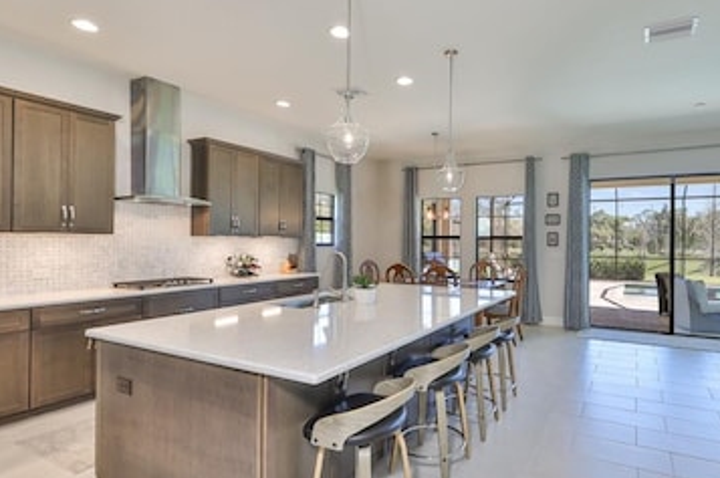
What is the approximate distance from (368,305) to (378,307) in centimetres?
12

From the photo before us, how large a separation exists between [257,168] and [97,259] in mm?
1853

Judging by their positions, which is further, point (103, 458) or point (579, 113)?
point (579, 113)

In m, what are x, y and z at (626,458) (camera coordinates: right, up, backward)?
(1.65, -1.34, -2.45)

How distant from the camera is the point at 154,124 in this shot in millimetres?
4533

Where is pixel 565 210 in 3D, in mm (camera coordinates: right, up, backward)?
(3198, 443, -6198)

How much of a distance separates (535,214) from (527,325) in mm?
1712

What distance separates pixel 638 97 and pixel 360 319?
12.4ft

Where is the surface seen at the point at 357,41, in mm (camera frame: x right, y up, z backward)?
(37, 1501, -3317)

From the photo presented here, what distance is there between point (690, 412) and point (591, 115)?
11.2 feet

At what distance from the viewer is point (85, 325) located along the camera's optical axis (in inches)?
150

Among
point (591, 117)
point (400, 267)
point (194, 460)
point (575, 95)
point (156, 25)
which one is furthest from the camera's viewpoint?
point (400, 267)

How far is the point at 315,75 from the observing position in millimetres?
4151

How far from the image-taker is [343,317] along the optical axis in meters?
2.70

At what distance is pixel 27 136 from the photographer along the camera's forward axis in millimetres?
3730

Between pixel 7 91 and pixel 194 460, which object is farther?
pixel 7 91

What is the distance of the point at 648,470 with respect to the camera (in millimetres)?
2300

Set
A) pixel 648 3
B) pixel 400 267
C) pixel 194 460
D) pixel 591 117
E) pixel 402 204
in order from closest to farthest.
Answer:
pixel 194 460, pixel 648 3, pixel 591 117, pixel 400 267, pixel 402 204

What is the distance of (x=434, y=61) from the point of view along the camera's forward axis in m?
3.58

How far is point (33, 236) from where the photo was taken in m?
4.07

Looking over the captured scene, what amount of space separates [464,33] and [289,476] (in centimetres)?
292

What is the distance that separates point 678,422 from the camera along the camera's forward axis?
2849mm

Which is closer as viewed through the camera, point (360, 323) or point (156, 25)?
point (360, 323)
